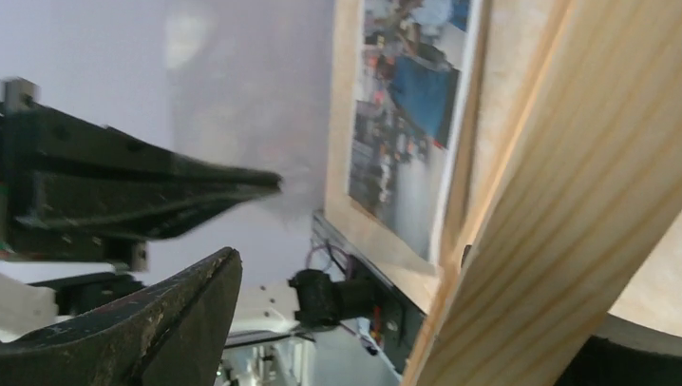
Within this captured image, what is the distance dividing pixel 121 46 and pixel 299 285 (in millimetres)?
505

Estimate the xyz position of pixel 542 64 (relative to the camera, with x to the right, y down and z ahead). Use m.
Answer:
(0.176, -0.112, 0.348)

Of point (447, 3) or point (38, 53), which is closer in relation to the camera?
point (447, 3)

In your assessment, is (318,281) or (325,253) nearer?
(318,281)

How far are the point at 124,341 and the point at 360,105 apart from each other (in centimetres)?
65.0

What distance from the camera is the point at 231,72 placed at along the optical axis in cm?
78.2

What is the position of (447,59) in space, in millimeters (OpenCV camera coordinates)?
(123, -153, 464)

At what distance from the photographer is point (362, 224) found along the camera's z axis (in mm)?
704

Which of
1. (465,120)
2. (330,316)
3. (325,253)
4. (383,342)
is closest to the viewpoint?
(465,120)

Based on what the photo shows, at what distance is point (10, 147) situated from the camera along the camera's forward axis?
0.174 m

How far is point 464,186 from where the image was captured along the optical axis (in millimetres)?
449

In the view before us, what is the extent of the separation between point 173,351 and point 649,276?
0.310 metres

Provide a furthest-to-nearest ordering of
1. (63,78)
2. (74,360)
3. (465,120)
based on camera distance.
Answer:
(63,78)
(465,120)
(74,360)

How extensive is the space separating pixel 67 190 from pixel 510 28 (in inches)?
14.77

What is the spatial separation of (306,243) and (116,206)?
30.10 inches

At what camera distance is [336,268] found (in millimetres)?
823

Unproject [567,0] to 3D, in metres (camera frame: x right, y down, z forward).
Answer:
(0.184, -0.156, 0.322)

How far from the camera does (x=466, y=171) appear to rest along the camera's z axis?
44.5 centimetres

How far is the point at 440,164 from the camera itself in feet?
1.596

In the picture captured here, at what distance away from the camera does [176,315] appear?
3.78 inches

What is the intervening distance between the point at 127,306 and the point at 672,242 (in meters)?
0.314

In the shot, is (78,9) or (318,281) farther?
(78,9)

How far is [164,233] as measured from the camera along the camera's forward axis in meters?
0.214
